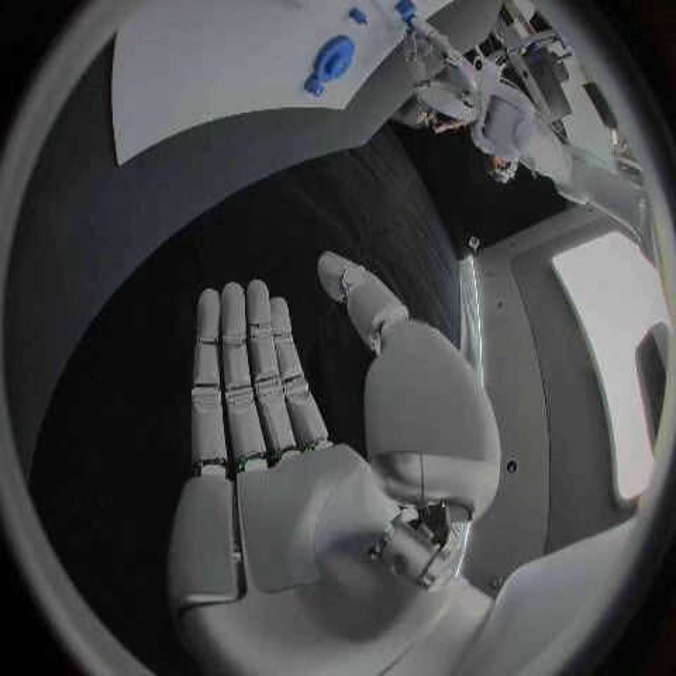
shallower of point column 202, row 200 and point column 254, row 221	Point column 202, row 200.
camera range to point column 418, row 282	165.6 centimetres.
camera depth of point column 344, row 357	76.6 centimetres.
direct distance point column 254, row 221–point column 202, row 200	43.7 centimetres.
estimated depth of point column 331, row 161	105.8 centimetres.
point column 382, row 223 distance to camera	134.4 centimetres.
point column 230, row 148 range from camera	17.8 centimetres.
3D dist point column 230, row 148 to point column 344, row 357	66.7 centimetres.
